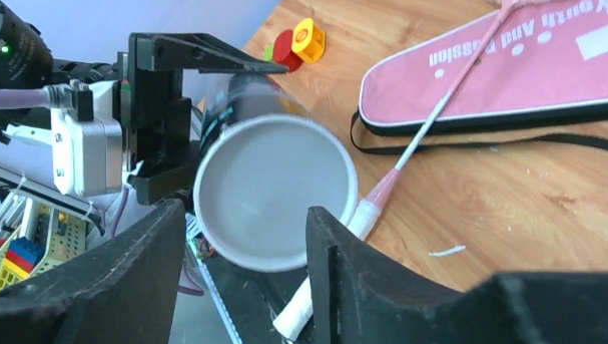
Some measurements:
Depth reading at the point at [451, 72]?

46.9 cm

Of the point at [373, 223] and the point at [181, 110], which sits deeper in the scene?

the point at [373, 223]

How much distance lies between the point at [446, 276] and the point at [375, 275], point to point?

34.2 cm

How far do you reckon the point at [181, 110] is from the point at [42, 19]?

48.3 cm

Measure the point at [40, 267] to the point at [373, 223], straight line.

63.4 cm

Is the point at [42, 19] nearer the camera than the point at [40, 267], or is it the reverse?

the point at [42, 19]

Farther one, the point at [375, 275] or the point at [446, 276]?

the point at [446, 276]

